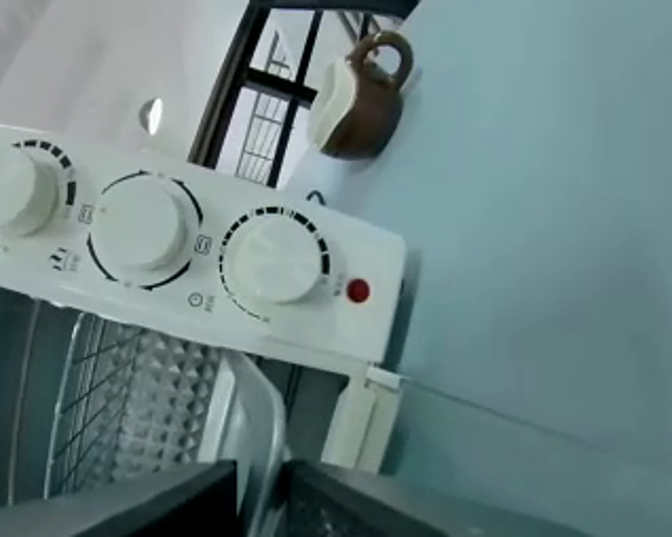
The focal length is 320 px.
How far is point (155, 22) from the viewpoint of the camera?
11.091 ft

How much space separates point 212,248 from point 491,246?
13.2 centimetres

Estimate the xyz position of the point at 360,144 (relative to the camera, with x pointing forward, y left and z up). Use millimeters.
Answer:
(299, -25, 116)

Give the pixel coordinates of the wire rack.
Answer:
[106,392]

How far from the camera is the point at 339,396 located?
0.537ft

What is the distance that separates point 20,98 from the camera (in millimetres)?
2260

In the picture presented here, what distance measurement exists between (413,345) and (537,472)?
9.8 centimetres

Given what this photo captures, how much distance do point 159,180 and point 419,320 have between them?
0.157 meters

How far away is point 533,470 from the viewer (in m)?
0.095

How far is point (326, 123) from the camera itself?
0.285 m

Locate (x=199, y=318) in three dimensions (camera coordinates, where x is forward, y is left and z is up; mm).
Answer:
(132, 60, -22)

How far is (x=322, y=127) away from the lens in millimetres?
289

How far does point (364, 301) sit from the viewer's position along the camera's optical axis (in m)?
0.164

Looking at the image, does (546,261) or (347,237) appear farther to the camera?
(347,237)

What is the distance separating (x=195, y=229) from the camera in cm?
13.3

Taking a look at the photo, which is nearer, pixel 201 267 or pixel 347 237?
pixel 201 267

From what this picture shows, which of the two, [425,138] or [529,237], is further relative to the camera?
[425,138]

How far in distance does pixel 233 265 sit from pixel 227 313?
0.88 inches
